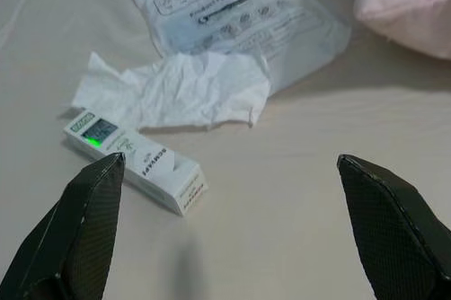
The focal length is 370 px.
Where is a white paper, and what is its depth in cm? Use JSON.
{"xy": [209, 89], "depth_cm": 35.3}
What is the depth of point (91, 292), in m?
0.077
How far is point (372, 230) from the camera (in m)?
0.089
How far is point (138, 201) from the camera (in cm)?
28.9
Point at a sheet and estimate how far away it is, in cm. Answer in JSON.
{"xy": [260, 260], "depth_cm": 24.8}
